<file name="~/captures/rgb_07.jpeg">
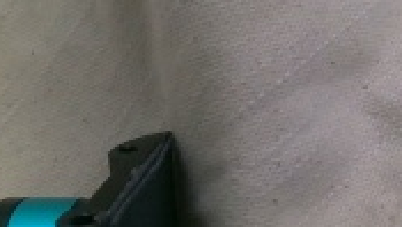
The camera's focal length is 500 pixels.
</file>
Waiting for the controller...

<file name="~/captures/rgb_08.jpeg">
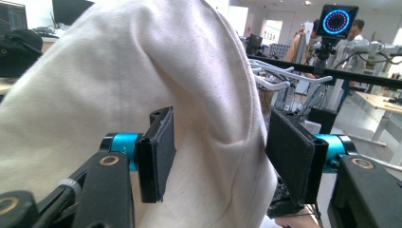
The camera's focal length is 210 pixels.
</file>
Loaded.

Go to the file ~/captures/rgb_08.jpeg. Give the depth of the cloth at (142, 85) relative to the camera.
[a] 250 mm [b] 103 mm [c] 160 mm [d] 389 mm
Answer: c
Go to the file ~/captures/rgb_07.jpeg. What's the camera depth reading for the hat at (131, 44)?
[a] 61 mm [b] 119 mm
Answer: b
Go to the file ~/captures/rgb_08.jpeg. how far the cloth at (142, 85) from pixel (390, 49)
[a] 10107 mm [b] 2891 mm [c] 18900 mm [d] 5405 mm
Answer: b
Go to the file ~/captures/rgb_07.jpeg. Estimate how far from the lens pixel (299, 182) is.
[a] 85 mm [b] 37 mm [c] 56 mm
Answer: a
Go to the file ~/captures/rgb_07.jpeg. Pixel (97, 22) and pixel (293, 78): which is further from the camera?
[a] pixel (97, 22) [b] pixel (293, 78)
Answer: a
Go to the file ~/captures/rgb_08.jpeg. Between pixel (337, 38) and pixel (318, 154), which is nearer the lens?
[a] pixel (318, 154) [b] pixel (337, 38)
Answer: a
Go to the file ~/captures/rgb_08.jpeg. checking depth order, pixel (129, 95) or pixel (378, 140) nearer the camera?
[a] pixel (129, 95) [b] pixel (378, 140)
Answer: a
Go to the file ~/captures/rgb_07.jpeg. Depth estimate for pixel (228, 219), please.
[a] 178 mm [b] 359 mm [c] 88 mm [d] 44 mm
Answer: c
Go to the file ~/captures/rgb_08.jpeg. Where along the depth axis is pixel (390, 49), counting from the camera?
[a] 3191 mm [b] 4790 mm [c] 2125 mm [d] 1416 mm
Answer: c
